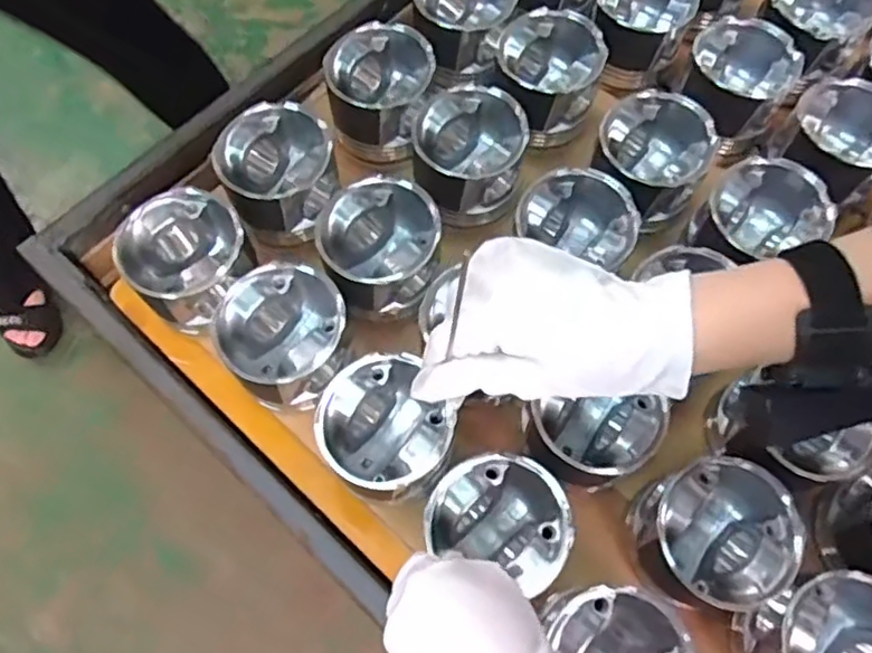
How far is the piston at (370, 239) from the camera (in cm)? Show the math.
Edges: (379, 175), (379, 320)
Real size ≈ 11.7 cm
Size in the image = 320 - 175 = 145 px
Focal length ≈ 690 px
Distance = focal length · real size / size in the image = 690 · 11.7 / 145 = 55.7 cm
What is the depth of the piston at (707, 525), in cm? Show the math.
Edges: (632, 530), (806, 530)
Real size ≈ 12.0 cm
Size in the image = 806 - 632 = 174 px
Distance = focal length · real size / size in the image = 690 · 12.0 / 174 = 47.6 cm
